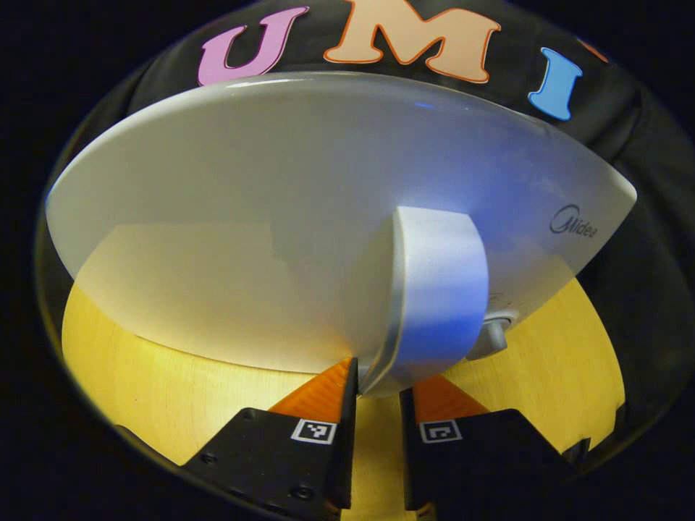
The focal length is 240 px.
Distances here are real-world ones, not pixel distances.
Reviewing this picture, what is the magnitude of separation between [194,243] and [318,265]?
0.051 meters

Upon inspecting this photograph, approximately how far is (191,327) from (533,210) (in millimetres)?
203

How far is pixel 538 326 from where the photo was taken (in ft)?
0.751

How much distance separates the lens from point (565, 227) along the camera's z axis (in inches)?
2.05

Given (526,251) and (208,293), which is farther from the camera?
(208,293)

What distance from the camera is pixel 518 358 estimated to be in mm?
201

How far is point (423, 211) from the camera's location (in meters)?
0.056

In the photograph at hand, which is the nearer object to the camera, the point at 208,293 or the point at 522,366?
the point at 208,293

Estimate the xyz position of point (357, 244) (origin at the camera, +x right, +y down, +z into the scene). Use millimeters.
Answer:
(3, -5, 69)

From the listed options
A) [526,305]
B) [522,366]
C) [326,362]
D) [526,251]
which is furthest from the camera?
[522,366]

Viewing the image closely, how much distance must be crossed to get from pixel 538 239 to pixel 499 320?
0.059 meters

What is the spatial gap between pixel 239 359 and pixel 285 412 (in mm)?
125

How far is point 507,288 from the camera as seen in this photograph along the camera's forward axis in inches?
3.04

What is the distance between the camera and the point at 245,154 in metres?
0.050

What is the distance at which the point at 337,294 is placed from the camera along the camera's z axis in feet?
0.289

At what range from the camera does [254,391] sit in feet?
0.579

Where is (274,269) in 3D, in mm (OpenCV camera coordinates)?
(-26, 4, 81)

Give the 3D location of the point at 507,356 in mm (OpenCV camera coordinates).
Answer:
(187, 133, 206)

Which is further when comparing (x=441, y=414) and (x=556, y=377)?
(x=556, y=377)

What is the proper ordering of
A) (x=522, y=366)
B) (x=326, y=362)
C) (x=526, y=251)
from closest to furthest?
1. (x=526, y=251)
2. (x=326, y=362)
3. (x=522, y=366)

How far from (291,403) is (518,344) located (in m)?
0.279

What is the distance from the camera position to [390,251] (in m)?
0.069

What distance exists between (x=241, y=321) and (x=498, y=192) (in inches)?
5.20
